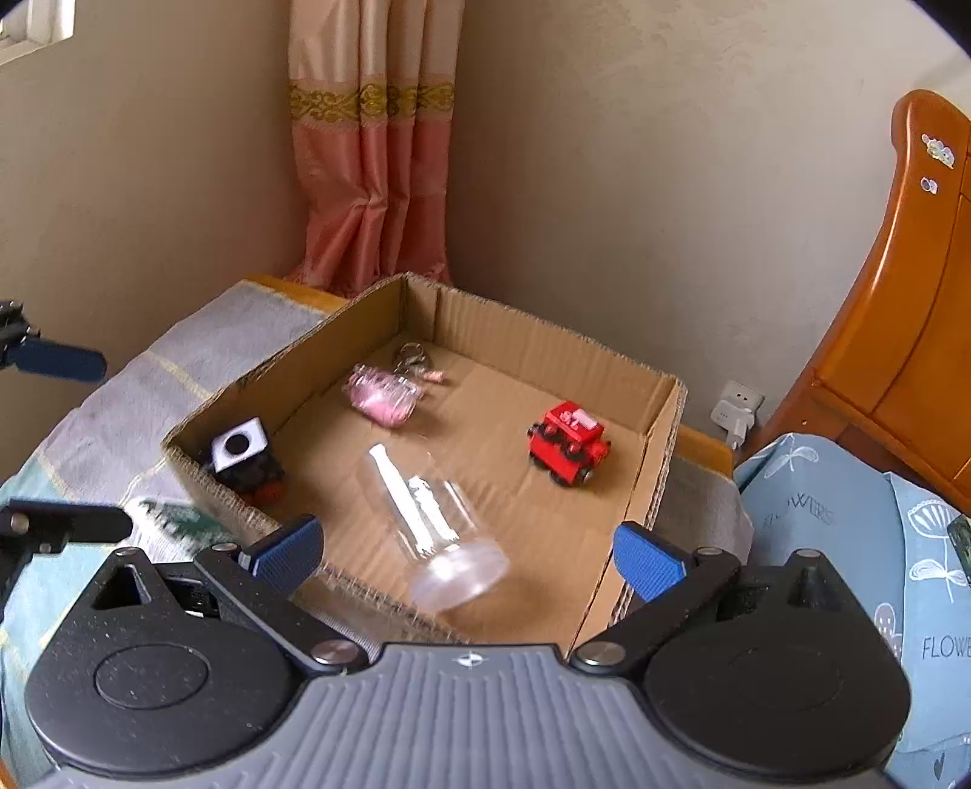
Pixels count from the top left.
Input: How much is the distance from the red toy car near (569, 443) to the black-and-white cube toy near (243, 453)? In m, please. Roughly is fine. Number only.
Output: 0.21
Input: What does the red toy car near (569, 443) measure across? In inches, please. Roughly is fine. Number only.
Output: 2
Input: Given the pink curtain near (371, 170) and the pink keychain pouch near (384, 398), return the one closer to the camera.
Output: pink keychain pouch
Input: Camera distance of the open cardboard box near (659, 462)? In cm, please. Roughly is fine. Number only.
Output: 26
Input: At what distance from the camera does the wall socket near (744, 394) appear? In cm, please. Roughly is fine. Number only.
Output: 80
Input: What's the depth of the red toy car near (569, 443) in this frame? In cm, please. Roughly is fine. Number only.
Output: 30
